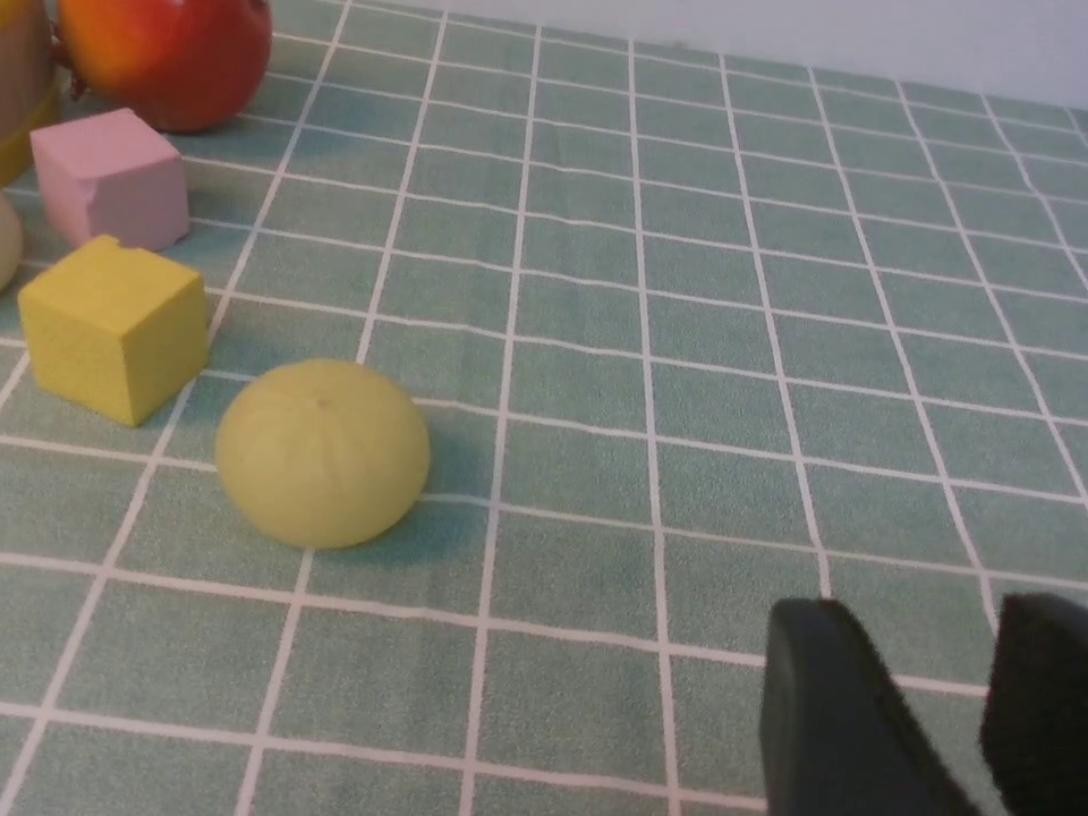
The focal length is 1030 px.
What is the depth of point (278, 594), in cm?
26.3
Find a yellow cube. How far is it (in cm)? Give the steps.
Pixel: (111, 307)
Edge pixels: (23, 288), (204, 366)
Span in the image = √((204 − 23)² + (366 − 288)²) = 197 px
Actual span ≈ 5.5 cm
Depth = focal length × actual span ÷ span in the image = 1030 × 5.5 ÷ 197 = 28.8 cm
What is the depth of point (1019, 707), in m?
0.11
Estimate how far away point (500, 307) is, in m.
0.36
